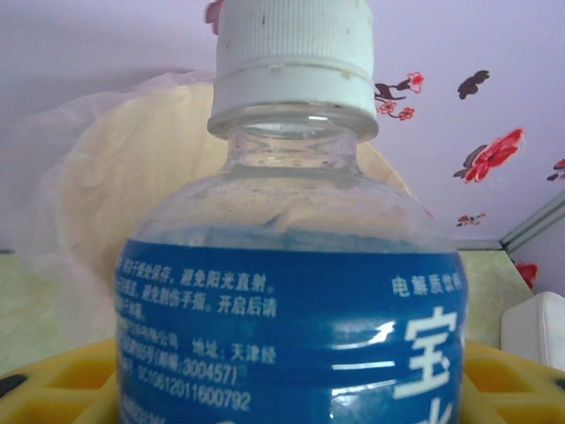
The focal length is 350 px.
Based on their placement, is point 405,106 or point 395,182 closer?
point 395,182

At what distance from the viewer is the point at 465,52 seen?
40.4 cm

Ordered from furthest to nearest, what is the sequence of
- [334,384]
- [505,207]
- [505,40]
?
[505,207]
[505,40]
[334,384]

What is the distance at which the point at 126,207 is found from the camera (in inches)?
12.36

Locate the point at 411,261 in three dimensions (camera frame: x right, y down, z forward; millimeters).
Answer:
(21, 8, 55)

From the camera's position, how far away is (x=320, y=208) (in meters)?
0.058

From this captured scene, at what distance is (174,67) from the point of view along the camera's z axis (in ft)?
1.138

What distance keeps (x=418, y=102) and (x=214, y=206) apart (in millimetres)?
452

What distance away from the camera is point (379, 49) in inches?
14.89

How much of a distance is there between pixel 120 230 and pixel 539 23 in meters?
0.505

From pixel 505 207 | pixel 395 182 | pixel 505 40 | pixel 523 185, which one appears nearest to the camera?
pixel 395 182

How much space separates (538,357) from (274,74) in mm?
638

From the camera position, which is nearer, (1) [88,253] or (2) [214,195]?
(2) [214,195]

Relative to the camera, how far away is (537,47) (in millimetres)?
418

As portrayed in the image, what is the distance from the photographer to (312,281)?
0.049 m

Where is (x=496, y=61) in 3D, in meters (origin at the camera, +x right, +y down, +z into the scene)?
(0.263, -0.184, 0.421)

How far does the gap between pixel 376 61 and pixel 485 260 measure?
0.554m

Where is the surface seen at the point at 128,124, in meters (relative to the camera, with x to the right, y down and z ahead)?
(-0.117, -0.066, 0.263)

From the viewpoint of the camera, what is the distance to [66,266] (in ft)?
0.583

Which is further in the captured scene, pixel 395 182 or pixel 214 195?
pixel 395 182

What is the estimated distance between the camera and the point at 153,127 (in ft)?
0.955

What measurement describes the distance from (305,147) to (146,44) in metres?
0.323

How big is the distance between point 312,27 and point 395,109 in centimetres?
42.4
